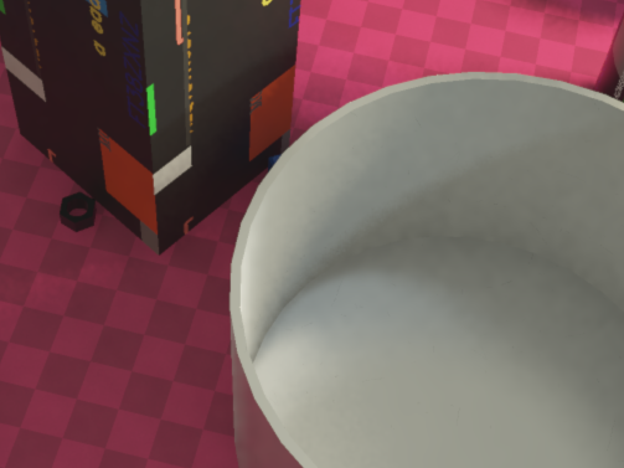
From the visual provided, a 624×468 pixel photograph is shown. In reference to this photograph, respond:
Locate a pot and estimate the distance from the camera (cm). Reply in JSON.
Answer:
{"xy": [504, 356], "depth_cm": 46.1}

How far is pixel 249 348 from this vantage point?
0.435m

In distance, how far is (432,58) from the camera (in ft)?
1.783

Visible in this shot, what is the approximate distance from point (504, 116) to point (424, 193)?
4.8 centimetres

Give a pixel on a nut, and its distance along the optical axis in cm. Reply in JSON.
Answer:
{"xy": [73, 204], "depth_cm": 48.6}

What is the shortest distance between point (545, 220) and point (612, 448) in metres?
0.087

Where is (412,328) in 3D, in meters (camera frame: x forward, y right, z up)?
(0.465, 0.037, -0.035)

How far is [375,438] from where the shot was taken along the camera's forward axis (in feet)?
1.443

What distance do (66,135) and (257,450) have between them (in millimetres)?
161

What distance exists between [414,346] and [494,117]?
0.090 meters

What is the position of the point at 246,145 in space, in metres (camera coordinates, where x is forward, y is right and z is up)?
(0.477, -0.025, 0.033)

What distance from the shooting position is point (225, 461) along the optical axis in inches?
17.16

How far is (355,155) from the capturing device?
426 millimetres

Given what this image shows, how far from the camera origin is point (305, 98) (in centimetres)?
52.7

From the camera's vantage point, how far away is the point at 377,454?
436 millimetres

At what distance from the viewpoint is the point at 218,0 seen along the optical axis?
0.396m
